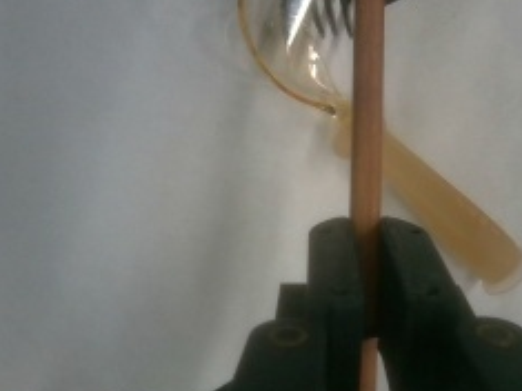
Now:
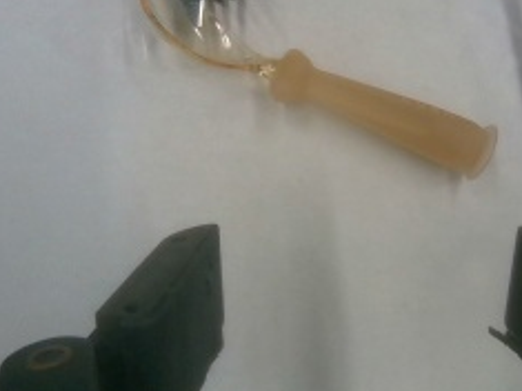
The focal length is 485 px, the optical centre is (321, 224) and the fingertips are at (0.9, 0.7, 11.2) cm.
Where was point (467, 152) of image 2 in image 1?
[495, 266]
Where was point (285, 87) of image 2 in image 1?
[348, 143]
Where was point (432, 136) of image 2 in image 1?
[468, 241]
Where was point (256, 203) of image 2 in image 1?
[277, 240]
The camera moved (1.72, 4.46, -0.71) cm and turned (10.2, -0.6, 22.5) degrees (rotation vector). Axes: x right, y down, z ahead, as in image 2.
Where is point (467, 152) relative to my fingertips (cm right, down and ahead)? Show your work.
Same point in image 1: (495, 266)
Lens distortion: small
With the camera's turn undone = (495, 266) rotated by (-10.2, 0.6, -22.5) degrees = (524, 280)
Disparity in y = 280 - 152 = 128 px
Pixels from centre = 280 - 224 = 56 px
Depth = (focal length · move down - pixels from centre · move ahead) / disparity = (485 · 4.46 - 56 · (-0.71)) / 128 = (2163.1 - (-39.76)) / 128 = 2202.86 / 128 = 17.2 cm
Right of the camera = (x - centre x) · depth / focal length = (467 - 321) · 17.2 / 485 = 5.2 cm
Down from the camera = (y - centre y) · depth / focal length = (152 - 224) · 17.2 / 485 = -2.6 cm
Offset = (right, down, depth) - fingertips = (5.2, -2.6, 17.2) - (0.9, 0.7, 11.2) = (4.3, -3.3, 6.0) cm
Between the fingers? no
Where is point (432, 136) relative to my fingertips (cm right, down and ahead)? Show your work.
Same point in image 1: (468, 241)
Lens distortion: small
With the camera's turn undone = (468, 241) rotated by (-10.2, 0.6, -22.5) degrees = (487, 267)
Disparity in y = 267 - 136 = 131 px
Pixels from centre = 267 - 224 = 43 px
Depth = (focal length · move down - pixels from centre · move ahead) / disparity = (485 · 4.46 - 43 · (-0.71)) / 131 = (2163.1 - (-30.53)) / 131 = 2193.63 / 131 = 16.7 cm
Right of the camera = (x - centre x) · depth / focal length = (432 - 321) · 16.7 / 485 = 3.8 cm
Down from the camera = (y - centre y) · depth / focal length = (136 - 224) · 16.7 / 485 = -3.0 cm
Offset = (right, down, depth) - fingertips = (3.8, -3.0, 16.7) - (0.9, 0.7, 11.2) = (2.9, -3.7, 5.5) cm
Between the fingers? no
